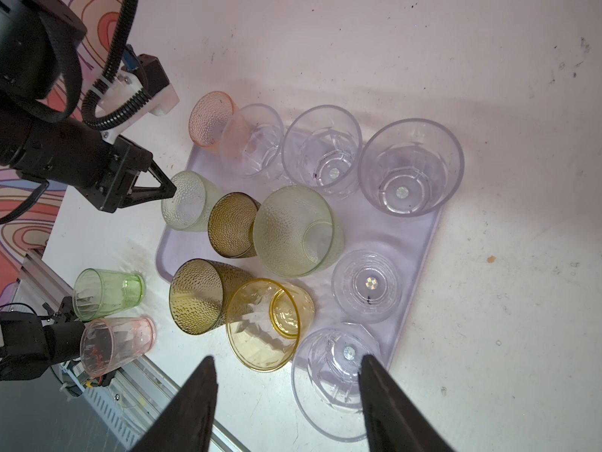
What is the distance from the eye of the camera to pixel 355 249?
31.6 cm

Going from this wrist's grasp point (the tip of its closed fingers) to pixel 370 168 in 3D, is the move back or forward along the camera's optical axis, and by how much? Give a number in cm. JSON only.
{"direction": "forward", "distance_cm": 15.5}

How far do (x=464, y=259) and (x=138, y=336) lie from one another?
45.4cm

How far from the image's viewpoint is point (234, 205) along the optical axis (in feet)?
0.961

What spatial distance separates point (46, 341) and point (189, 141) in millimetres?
374

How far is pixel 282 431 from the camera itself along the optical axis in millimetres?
317

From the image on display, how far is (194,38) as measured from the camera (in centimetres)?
47.3

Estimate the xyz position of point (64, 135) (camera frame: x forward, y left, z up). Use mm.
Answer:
(200, 201, 72)

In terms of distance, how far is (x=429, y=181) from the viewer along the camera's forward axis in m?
0.288

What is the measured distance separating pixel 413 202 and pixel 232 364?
311 millimetres

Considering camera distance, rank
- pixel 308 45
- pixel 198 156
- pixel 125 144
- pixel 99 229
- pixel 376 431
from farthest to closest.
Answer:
pixel 99 229
pixel 198 156
pixel 308 45
pixel 125 144
pixel 376 431

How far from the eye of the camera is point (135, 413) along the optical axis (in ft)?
1.284

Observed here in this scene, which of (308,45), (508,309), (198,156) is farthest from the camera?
(198,156)

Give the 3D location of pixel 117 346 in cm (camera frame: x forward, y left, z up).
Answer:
(33.8, 25.9, -15.9)

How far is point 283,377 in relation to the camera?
326 millimetres

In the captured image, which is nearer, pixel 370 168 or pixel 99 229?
pixel 370 168

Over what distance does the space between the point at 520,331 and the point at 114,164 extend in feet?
1.369

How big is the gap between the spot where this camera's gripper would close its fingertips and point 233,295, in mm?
180

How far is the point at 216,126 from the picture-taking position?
0.328 metres

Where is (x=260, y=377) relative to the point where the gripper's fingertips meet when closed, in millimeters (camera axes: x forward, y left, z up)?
(242, 48, -140)

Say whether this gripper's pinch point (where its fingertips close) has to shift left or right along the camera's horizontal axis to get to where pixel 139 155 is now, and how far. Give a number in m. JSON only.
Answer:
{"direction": "left", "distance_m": 0.150}

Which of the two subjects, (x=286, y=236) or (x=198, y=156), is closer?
(x=286, y=236)

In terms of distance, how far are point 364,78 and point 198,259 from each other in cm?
30.7

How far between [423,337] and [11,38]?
404 millimetres

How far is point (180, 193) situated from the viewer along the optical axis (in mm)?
326

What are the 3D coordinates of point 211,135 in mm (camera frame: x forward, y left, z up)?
(329, 121, 113)
